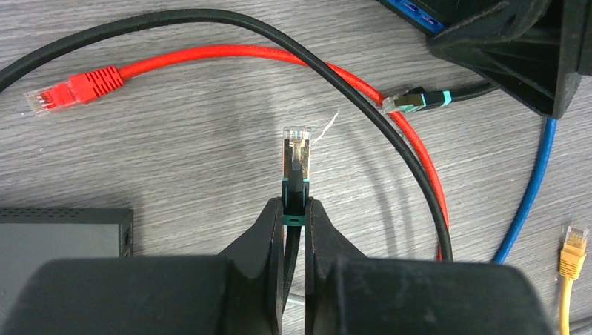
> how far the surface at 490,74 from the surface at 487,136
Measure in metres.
0.062 m
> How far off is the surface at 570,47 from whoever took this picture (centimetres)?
10.9 cm
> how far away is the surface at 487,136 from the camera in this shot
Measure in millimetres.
223 mm
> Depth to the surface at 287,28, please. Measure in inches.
7.2 in
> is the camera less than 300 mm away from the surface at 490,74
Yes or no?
Yes
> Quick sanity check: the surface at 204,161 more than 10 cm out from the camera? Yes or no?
Yes
